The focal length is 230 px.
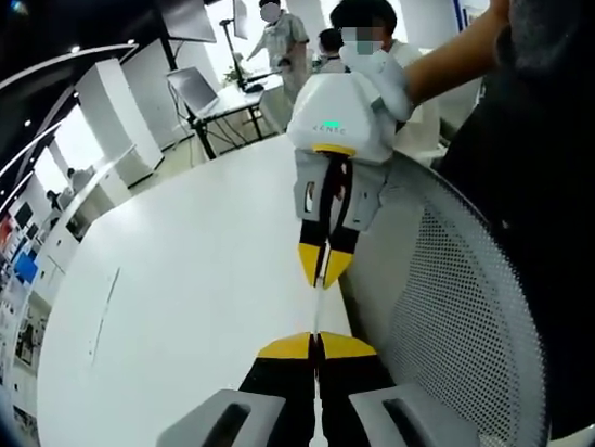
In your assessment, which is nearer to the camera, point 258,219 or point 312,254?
point 312,254

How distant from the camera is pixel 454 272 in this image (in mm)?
169

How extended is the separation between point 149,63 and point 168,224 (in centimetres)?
482.5

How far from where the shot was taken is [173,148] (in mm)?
4260

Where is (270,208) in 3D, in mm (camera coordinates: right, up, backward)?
(-57, 31, -478)

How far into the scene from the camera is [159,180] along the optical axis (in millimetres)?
3153

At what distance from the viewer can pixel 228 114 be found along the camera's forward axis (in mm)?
765

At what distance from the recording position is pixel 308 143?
0.461 ft

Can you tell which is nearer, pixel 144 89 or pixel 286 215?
pixel 286 215

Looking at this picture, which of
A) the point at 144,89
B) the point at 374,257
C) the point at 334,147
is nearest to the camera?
the point at 334,147

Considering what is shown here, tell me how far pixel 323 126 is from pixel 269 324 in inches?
10.47

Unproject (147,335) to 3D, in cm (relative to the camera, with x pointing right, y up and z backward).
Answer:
(-28.4, -20.7, -32.6)

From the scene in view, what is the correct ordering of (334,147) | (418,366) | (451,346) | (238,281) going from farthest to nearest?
(238,281) > (418,366) > (451,346) > (334,147)

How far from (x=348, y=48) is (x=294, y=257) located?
30.9 cm

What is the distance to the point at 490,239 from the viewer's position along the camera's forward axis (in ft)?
0.418

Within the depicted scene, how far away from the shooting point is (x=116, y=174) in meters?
2.434

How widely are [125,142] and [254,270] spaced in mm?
4297

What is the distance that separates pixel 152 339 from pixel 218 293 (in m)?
0.167

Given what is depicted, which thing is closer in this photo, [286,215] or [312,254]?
[312,254]

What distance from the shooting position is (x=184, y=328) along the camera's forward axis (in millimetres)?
322

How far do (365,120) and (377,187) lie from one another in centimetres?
7.7

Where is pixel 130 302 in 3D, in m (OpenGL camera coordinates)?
(-0.382, -0.175, -0.397)

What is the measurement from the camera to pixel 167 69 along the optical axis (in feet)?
10.637
